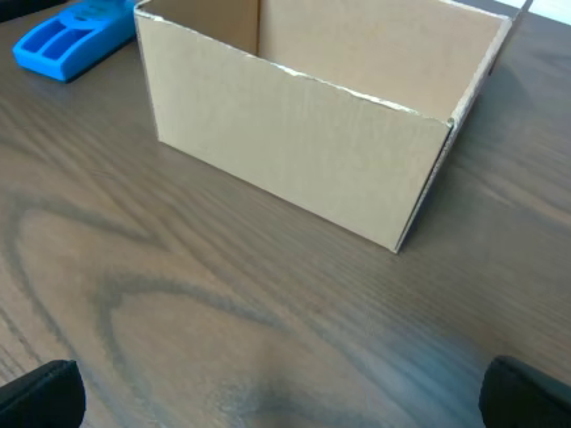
As viewed from the wrist camera, by how much is the blue case at pixel [72, 41] above or below the gripper's line, in cm? No need to be exact. Don't use digits.
=> seven centimetres up
What is the remaining forward travel for the fingers to reach the box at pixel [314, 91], in cm? No need to be exact. Don't use digits.
=> fifteen centimetres
distance left right from fingers to the box, in cm? No need to be exact. Don't use digits.
=> two centimetres right
Which side would I find the blue case at pixel [72, 41] on relative to my fingers, left or right?
=> left
Which way, up or down in the wrist camera picture, should the jaws move so they point straight at the box?
=> up
